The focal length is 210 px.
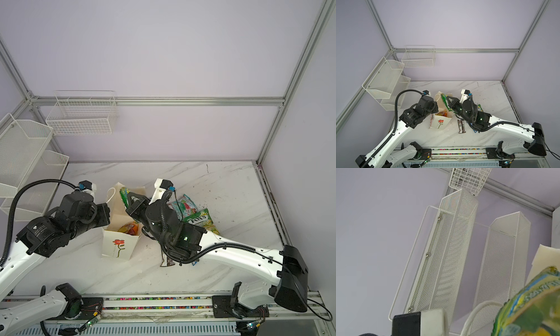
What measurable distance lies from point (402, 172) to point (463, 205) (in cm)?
27.7

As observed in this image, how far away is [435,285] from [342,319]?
254 mm

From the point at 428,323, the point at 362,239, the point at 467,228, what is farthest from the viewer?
the point at 362,239

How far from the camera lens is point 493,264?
650 mm

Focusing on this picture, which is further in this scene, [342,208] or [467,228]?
[342,208]

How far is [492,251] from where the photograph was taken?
2.180 feet

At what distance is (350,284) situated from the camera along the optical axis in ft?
1.979

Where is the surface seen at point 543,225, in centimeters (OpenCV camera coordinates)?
(36.1, -9.4, 75.2)

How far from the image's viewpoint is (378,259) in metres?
0.629

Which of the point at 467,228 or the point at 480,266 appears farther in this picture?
the point at 480,266

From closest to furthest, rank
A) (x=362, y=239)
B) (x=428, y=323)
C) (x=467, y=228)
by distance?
(x=428, y=323), (x=467, y=228), (x=362, y=239)

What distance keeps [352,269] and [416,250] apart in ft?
0.516

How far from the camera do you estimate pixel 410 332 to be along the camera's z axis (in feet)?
0.675

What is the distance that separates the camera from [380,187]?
68.9cm

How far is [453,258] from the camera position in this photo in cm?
50.6

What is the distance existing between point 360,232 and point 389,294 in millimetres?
176

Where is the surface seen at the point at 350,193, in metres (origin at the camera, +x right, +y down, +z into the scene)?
(-0.263, -0.158, 0.670)

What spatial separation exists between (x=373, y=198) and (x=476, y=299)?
0.404m

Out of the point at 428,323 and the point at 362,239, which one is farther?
the point at 362,239

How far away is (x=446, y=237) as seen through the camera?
25.77 inches

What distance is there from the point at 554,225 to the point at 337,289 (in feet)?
2.195

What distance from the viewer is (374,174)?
69.9 cm

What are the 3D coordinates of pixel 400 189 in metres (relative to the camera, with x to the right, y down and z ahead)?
(-0.137, -0.183, 0.699)
